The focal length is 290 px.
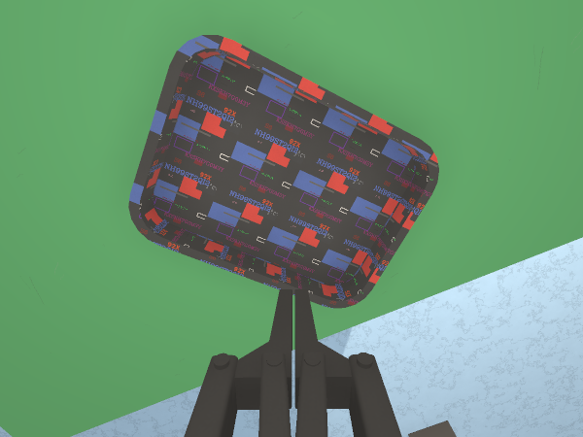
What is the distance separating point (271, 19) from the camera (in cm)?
19.4

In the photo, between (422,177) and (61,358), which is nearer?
(422,177)

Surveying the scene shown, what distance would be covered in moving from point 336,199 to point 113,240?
0.19 meters

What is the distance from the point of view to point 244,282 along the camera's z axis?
0.26 meters

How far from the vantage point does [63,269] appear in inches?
9.99

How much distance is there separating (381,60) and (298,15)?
0.212ft

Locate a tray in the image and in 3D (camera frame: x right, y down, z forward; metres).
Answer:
[276,176], at (-0.011, -0.033, 0.228)

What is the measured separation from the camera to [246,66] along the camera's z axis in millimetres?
201

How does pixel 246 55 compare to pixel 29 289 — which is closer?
pixel 246 55

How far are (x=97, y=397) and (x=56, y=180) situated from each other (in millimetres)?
224

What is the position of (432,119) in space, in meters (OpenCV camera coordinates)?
(0.108, -0.076, 0.220)

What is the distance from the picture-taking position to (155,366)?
29.3 cm

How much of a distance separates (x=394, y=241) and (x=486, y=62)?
0.477 feet

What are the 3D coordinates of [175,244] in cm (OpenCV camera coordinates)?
(-8.5, 1.9, 21.9)

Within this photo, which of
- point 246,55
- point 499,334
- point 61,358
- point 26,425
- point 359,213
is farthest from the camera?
point 499,334

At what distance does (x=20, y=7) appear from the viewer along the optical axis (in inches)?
7.43

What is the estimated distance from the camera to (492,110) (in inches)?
8.60

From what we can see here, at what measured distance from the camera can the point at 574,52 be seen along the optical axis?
0.676 ft
